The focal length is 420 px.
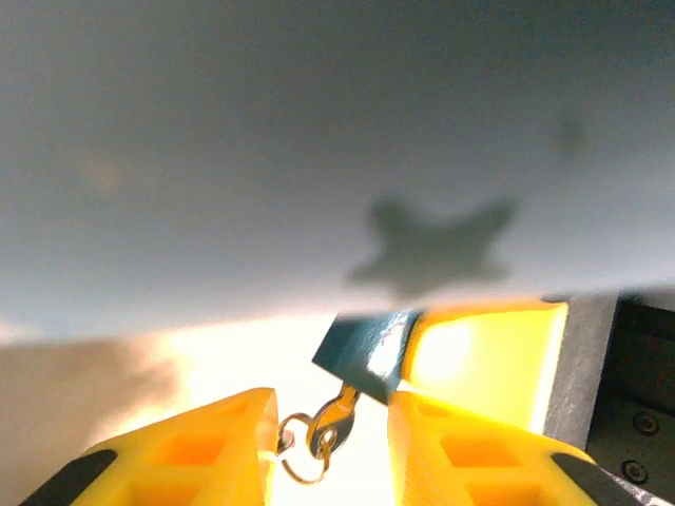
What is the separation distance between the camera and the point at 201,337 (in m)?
0.119

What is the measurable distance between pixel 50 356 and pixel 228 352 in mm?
55

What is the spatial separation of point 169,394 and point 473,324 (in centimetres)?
7.8

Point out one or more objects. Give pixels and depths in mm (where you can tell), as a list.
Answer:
- silvery key [340,406]
- wire ring [301,451]
- small blue padlock [369,353]: 86 mm

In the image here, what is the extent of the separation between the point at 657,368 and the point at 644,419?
0.052 feet

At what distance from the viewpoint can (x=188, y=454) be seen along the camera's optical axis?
0.072m

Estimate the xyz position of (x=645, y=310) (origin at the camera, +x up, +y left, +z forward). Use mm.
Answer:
(-18, -103, 134)

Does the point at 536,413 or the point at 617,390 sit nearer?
the point at 536,413

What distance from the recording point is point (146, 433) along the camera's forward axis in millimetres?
69

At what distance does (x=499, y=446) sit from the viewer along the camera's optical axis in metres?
0.068

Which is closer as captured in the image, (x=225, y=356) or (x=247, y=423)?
(x=247, y=423)

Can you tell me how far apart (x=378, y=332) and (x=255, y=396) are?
2.8 cm

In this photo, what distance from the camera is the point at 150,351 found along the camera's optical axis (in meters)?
0.103

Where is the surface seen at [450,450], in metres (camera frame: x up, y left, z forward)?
(-0.034, -0.021, 0.072)

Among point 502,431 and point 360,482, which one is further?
point 360,482

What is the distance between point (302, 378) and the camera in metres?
0.169

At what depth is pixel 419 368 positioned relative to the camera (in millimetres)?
93

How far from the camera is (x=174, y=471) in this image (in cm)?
5.8
